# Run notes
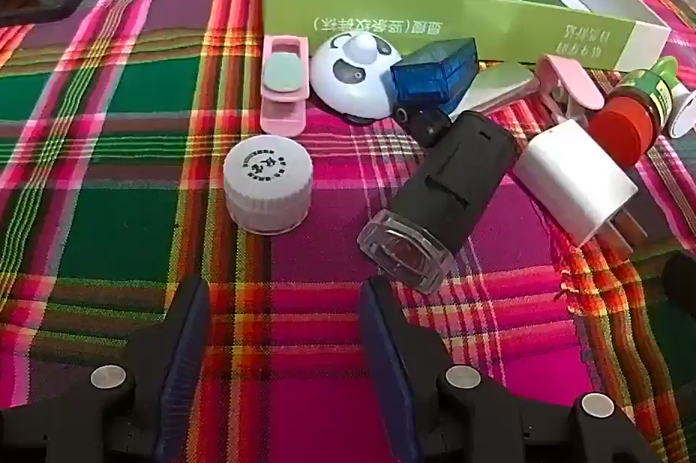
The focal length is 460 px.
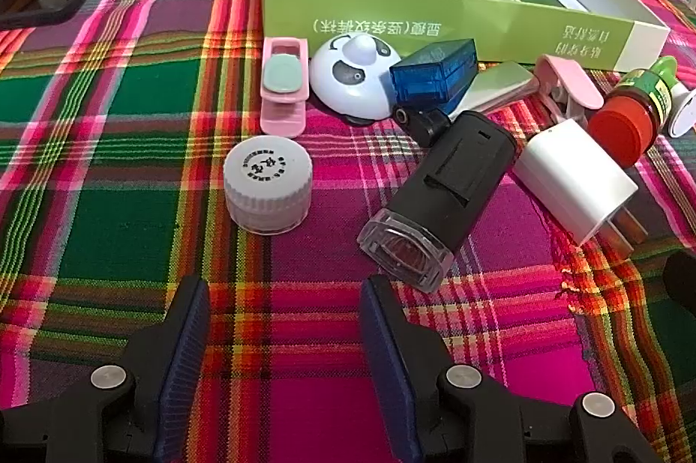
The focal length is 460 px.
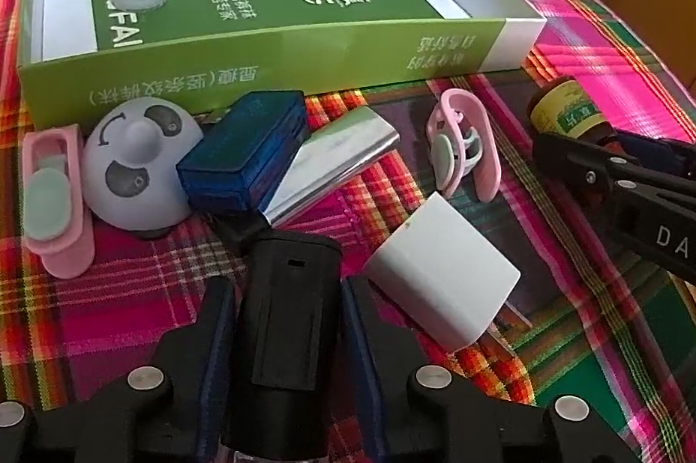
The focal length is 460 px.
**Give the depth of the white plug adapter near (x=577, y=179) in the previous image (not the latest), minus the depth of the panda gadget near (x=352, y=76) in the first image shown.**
-3.9 cm

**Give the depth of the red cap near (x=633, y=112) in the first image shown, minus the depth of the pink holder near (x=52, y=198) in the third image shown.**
3.1 cm

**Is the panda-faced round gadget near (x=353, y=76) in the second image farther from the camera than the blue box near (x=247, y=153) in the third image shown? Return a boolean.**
true

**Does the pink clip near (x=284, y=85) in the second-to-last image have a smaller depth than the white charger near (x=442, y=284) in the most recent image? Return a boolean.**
false

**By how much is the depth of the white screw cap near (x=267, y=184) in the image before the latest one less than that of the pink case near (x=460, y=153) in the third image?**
2.4 cm

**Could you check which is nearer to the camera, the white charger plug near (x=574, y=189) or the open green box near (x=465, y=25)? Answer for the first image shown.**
the white charger plug

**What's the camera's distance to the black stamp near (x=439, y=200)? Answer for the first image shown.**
approximately 12.6 cm

